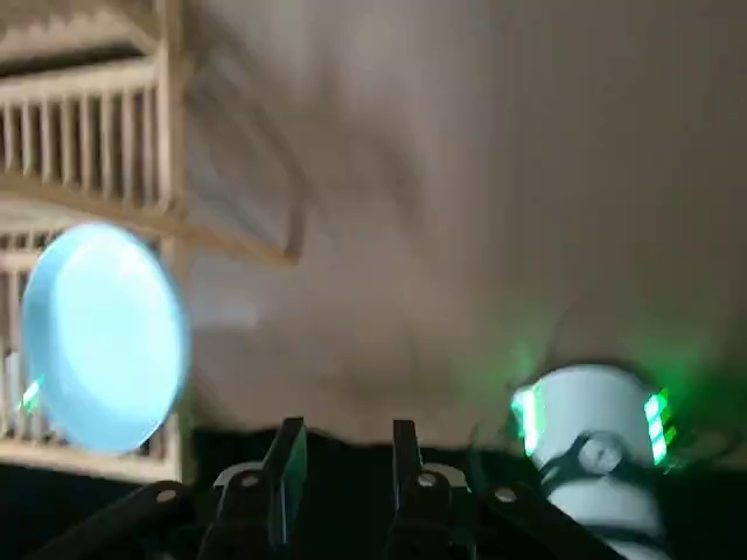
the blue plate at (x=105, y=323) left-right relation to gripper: left
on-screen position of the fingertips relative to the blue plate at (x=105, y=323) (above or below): below
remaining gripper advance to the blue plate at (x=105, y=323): 9 in
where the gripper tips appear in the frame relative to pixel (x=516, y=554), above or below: above
